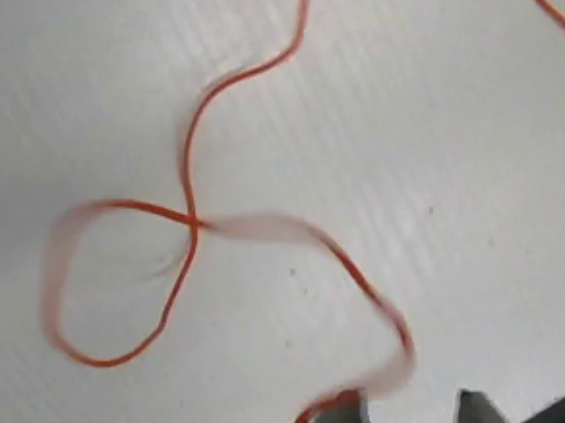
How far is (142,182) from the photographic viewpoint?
0.244 meters

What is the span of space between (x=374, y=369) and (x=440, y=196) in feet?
0.222

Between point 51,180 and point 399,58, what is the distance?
0.114 metres

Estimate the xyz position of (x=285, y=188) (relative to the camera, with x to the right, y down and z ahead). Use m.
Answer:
(0.002, -0.007, 0.254)

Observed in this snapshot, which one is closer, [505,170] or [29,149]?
[29,149]

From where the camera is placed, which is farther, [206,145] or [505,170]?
[505,170]

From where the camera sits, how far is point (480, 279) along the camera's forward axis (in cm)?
27.6

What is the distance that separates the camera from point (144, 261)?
0.814ft

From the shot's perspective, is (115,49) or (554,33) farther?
(554,33)

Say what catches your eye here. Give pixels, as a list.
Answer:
- red wire (248, 230)

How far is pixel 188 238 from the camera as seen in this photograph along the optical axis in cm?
25.0

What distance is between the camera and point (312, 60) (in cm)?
24.8

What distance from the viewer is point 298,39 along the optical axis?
246mm

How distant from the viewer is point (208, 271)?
0.831 feet

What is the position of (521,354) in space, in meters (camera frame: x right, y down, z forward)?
(0.094, 0.056, 0.287)

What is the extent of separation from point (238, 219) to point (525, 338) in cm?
12.2

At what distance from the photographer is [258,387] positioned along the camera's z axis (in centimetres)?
26.5

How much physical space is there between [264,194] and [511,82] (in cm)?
9.5
